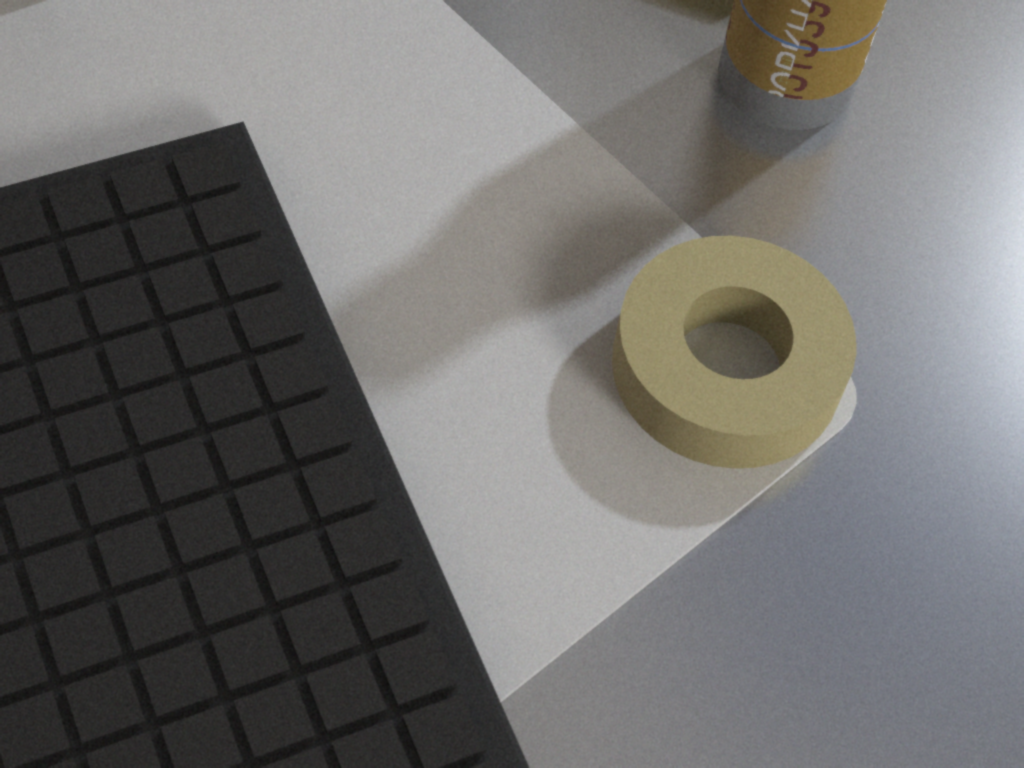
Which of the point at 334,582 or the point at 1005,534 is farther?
the point at 1005,534

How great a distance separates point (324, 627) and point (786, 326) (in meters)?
0.16

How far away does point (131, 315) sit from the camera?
1.710 ft

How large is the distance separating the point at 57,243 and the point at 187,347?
5.5 centimetres

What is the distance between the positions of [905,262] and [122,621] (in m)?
0.26

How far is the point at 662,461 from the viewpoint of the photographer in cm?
52.9

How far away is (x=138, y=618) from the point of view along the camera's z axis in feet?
1.55

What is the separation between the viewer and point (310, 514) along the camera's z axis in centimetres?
49.6

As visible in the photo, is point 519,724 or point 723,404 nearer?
point 519,724

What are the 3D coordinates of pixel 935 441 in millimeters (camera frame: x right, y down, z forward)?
(124, 17, 542)

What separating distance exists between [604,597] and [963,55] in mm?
243

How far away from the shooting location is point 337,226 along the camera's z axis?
564 mm

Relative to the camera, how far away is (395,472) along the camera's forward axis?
19.89 inches

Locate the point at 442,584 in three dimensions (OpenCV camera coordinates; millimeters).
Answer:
(-18, 53, 488)

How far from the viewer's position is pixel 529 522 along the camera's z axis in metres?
0.52

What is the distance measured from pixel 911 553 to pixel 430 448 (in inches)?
5.48

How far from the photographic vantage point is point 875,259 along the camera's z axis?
57.5 centimetres

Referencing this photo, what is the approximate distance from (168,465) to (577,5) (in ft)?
0.74

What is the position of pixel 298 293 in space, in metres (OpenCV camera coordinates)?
(-0.062, -0.026, 0.533)

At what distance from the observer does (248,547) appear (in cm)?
48.9
